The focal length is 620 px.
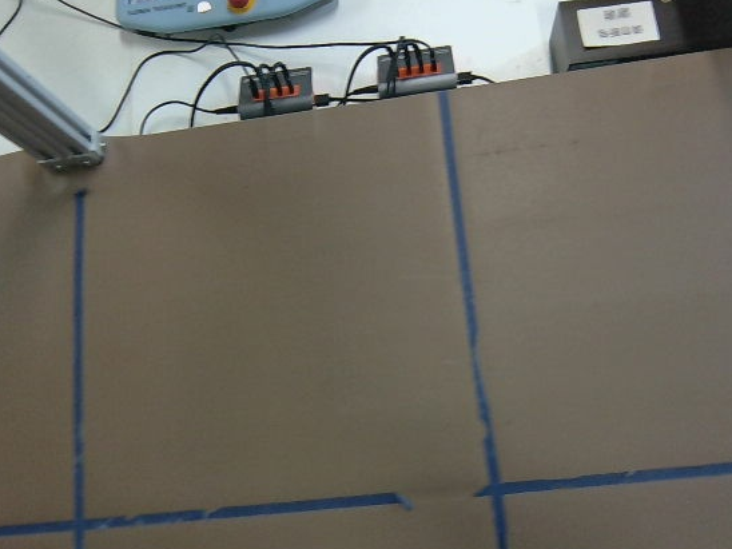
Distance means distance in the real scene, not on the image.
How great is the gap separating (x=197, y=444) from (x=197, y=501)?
52mm

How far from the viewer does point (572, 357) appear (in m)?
0.56

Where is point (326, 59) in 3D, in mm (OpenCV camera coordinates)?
(-50, -274, 796)

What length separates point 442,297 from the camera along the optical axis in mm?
594

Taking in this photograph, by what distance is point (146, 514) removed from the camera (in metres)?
0.58

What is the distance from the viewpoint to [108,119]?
2.700 feet

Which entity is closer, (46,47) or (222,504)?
(222,504)

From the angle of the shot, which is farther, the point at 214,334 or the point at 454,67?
the point at 454,67

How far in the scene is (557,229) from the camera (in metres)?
0.60

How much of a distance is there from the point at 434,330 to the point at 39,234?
17.14 inches

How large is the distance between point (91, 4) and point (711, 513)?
3.163ft

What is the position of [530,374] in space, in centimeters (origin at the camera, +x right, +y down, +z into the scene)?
(15.2, 9.2, 56.3)

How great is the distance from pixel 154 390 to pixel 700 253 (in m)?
0.54

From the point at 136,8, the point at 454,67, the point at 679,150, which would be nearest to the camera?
the point at 679,150

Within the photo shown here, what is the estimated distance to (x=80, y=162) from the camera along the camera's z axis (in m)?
0.67

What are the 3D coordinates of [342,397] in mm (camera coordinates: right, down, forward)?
(-22, 116, 582)

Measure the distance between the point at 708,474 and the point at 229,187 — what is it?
529mm

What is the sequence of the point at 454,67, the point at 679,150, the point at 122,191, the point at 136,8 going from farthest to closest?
the point at 136,8 > the point at 454,67 > the point at 122,191 > the point at 679,150

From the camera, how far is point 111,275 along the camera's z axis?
0.65 m

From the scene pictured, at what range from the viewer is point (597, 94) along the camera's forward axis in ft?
2.06

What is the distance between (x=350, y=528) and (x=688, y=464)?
30.1 cm

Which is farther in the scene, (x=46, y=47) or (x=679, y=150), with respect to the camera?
(x=46, y=47)

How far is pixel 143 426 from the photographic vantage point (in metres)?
0.60
